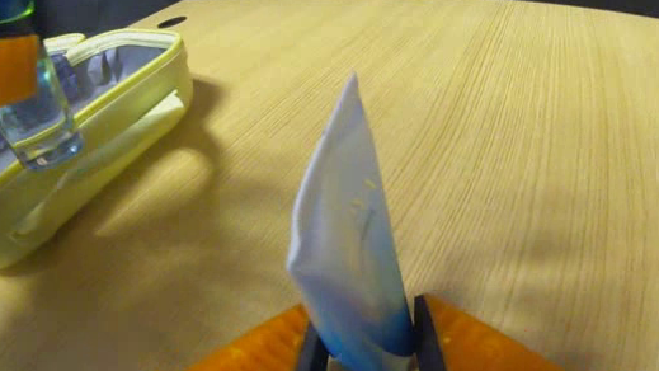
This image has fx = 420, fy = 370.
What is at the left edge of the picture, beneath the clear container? It is an open, pale yellow fabric pouch or case with a grey lining.
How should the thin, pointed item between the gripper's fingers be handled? Hold it with a gentle grip so that it doesn't crease or tear.
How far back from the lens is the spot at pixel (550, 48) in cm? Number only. 33.9
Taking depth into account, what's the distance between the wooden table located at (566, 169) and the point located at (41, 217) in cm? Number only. 34.4
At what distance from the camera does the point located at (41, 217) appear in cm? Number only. 22.2
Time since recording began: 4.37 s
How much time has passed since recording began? 4.37 s have passed since recording began.
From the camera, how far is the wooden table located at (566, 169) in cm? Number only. 23.1
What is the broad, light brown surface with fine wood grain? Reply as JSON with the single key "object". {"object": "wooden table"}
